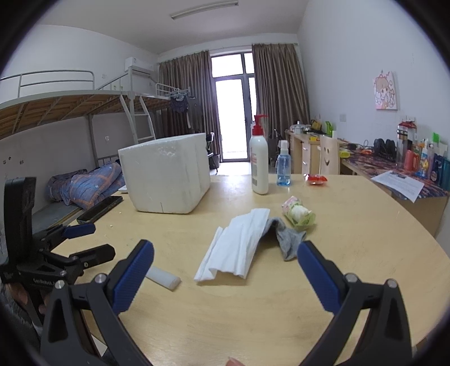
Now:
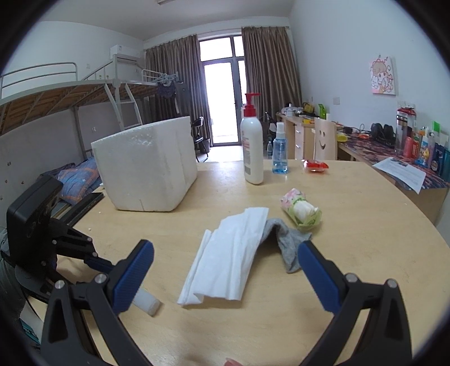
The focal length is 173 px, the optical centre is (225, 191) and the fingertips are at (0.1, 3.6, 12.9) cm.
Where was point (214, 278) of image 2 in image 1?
[225, 259]
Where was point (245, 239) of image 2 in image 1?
[250, 231]
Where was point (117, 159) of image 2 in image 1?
[142, 166]
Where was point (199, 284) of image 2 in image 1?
[213, 263]
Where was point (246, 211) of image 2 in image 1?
[251, 211]
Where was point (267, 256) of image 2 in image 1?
[268, 248]
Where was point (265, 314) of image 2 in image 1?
[266, 291]
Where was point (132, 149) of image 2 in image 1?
[158, 159]
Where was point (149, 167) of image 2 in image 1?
[171, 175]
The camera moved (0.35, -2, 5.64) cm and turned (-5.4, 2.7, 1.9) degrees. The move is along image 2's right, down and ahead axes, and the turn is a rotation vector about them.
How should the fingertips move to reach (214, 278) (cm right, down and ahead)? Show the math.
Same point in image 1: (225, 259)
Lens distortion: too large to triangulate
Depth ≈ 14.9 cm
Right of the camera ≈ -1.1 cm
Down from the camera ≈ 8.2 cm
From the fingertips = (right, down, depth) - fingertips = (-1.1, 8.2, 14.9) - (0.1, 3.6, 12.9) = (-1.2, 4.6, 2.0) cm
Would closing now pinch that exact spot? no
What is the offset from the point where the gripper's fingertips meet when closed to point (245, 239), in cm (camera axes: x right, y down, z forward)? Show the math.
Same point in image 1: (250, 231)
Lens distortion: small
With the camera's turn undone = (250, 231) rotated by (5.4, -2.7, -1.9) degrees = (242, 213)
Shift in y = 213 - 239 = -26 px
Pixels from centre = 213 - 191 = 22 px
Depth = (focal length · move down - pixels from centre · move ahead) / shift = (173 · (-2) - 22 · 5.64) / (-26) = (-346 - 124.08) / (-26) = -470.08 / (-26) = 18.1 cm
Right of the camera ≈ 2.2 cm
Down from the camera ≈ 5.2 cm
From the fingertips = (right, down, depth) - fingertips = (2.2, 5.2, 18.1) - (0.1, 3.6, 12.9) = (2.1, 1.6, 5.2) cm
Would closing now pinch that exact spot? no
